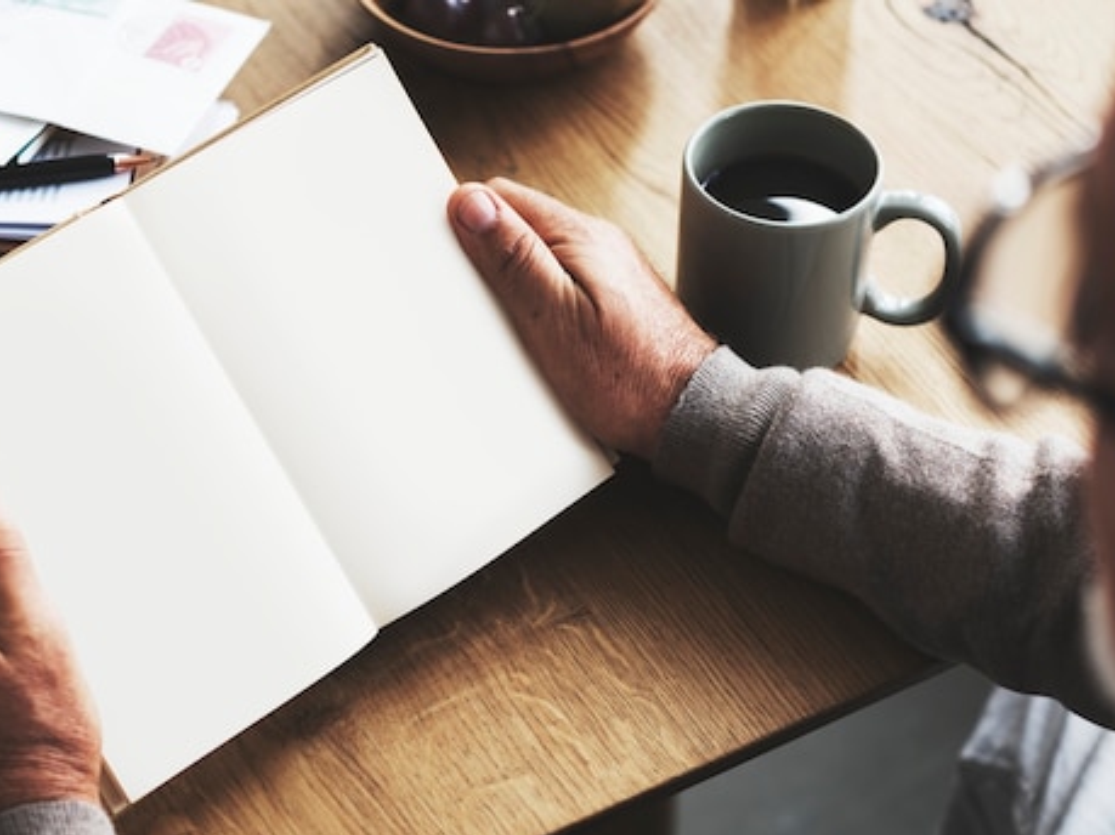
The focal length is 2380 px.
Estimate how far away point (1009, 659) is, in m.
0.910
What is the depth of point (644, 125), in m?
1.075
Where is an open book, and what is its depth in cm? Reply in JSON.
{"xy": [229, 418], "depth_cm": 88.6}
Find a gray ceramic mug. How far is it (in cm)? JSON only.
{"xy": [793, 234], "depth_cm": 91.6}
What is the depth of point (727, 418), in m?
0.924
